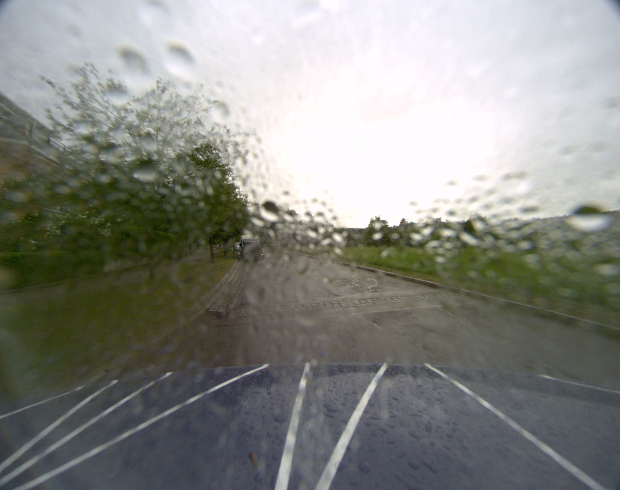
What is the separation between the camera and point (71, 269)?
8.68m

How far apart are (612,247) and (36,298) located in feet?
284

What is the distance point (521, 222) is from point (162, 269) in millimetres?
64837

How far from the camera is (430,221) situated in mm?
48687

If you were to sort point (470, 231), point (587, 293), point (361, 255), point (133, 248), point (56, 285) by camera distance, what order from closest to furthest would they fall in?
point (587, 293) < point (56, 285) < point (133, 248) < point (361, 255) < point (470, 231)

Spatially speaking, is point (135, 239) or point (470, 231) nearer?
point (135, 239)

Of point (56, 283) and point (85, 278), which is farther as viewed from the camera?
point (85, 278)

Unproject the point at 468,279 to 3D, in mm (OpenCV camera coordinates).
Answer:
(5195, 1143, 7612)

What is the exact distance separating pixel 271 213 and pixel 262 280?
106 ft

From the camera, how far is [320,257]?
2065cm

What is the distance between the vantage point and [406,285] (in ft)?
26.0

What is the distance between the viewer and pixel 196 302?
5.82 meters

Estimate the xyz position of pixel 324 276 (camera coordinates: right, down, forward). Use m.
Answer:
(0.66, 1.42, 10.27)

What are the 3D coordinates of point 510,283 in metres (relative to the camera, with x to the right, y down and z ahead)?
(5.48, 1.04, 6.34)

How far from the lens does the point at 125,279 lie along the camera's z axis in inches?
383

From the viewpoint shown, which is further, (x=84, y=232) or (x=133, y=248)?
(x=133, y=248)

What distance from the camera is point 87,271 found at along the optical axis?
31.5ft

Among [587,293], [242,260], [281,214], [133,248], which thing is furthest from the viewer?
[281,214]

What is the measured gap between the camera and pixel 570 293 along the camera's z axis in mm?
5358

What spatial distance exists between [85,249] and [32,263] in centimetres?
262

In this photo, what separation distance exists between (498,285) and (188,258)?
74.5 feet

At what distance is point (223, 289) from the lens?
808cm

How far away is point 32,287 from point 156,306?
6.12 meters
